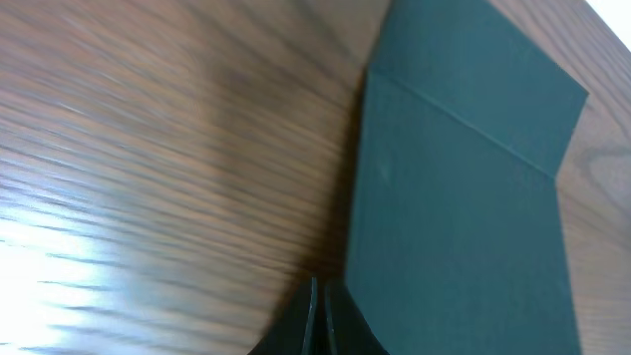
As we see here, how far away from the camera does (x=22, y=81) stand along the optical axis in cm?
12.1

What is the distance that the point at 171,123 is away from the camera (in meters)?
0.144

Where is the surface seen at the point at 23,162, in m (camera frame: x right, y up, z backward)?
(-0.113, 0.006, -0.125)

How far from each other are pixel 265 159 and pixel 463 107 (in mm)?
135

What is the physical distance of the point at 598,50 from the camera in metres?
0.262

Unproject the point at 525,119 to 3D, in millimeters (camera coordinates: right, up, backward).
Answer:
(157, 44, -239)

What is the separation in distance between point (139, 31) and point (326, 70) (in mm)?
86

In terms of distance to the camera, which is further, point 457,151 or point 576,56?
point 576,56

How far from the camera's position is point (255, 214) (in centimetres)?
16.7

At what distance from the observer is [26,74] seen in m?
0.121

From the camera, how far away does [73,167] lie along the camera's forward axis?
132mm

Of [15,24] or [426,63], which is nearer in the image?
[15,24]

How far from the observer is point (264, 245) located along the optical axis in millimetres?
172

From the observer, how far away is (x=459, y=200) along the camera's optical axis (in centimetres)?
19.2

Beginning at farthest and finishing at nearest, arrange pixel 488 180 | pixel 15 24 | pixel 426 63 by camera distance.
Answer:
pixel 488 180 → pixel 426 63 → pixel 15 24

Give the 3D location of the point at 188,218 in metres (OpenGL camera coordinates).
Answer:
(-0.060, -0.020, -0.154)

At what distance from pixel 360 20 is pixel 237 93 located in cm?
7.7

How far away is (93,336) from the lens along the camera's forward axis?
0.476ft

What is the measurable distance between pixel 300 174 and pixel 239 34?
0.241 feet

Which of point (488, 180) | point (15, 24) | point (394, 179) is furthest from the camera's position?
point (488, 180)

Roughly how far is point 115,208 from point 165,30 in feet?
0.261

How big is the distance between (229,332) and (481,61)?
227 millimetres

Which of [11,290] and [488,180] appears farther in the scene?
[488,180]
